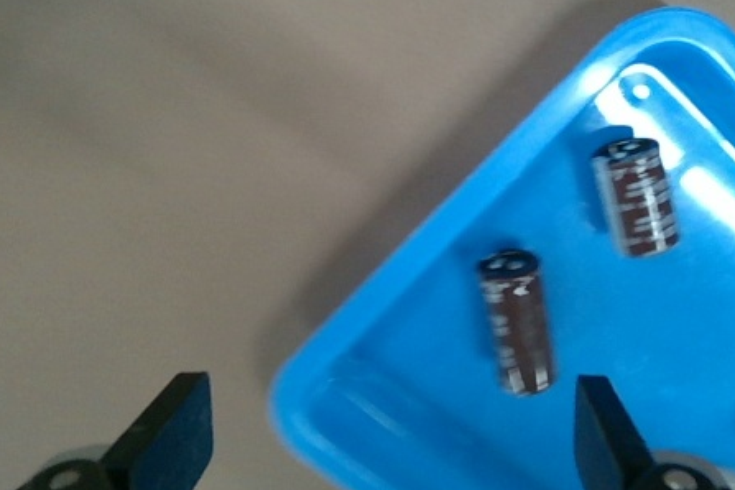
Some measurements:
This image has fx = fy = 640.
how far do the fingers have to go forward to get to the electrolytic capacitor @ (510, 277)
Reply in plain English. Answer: 11.1 centimetres or so.
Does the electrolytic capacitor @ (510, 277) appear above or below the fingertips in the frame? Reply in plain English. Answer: The electrolytic capacitor @ (510, 277) appears above the fingertips in the frame.
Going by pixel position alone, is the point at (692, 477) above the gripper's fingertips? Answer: No.
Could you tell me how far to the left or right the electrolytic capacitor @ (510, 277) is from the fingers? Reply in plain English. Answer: About 4.4 centimetres to the right.
